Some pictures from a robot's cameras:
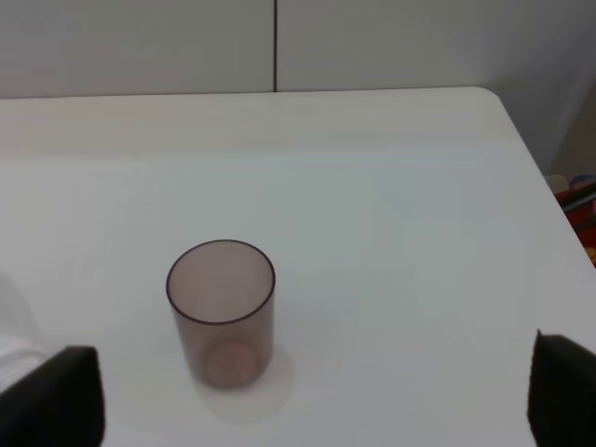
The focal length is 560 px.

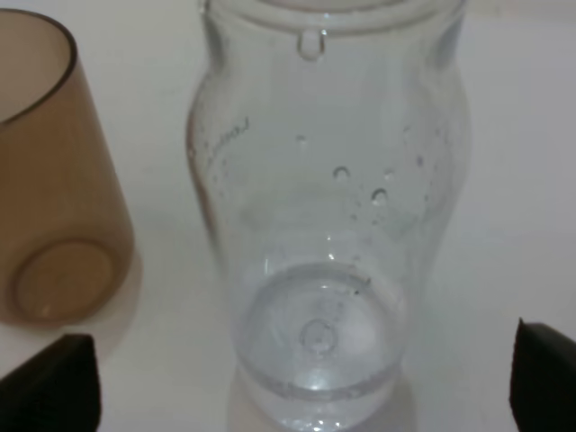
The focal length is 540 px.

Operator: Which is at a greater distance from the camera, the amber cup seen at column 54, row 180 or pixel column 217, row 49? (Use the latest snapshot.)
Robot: Pixel column 217, row 49.
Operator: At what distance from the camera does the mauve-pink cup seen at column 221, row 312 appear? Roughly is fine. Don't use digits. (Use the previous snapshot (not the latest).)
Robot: Sixteen inches.
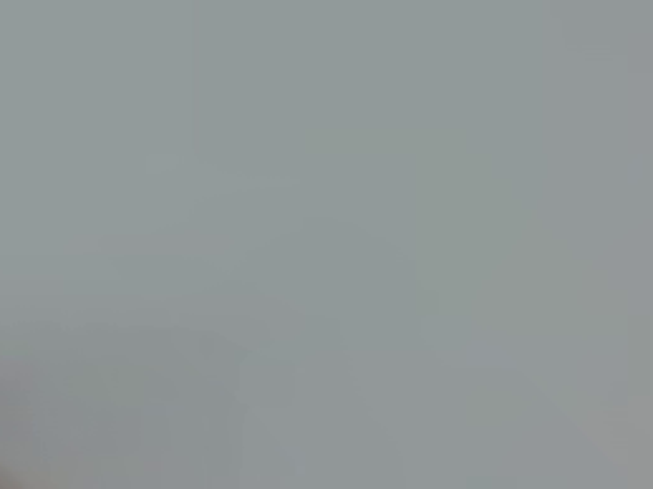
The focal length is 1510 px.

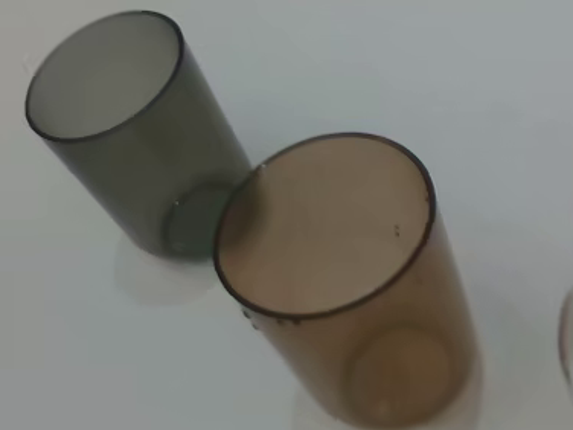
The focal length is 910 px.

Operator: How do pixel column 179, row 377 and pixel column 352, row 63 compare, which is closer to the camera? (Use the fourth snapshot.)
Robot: Pixel column 179, row 377.
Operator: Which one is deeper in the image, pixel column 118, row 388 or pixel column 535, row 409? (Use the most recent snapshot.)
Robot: Pixel column 118, row 388.
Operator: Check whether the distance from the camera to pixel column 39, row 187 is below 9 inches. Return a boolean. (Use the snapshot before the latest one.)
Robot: False
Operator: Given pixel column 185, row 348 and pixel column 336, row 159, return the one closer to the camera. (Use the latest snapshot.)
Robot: Pixel column 336, row 159.
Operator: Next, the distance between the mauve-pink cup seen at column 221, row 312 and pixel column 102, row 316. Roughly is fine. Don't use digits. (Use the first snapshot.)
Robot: Four inches.
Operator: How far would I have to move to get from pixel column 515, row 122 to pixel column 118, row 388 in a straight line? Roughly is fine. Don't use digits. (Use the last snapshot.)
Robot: Eight inches.
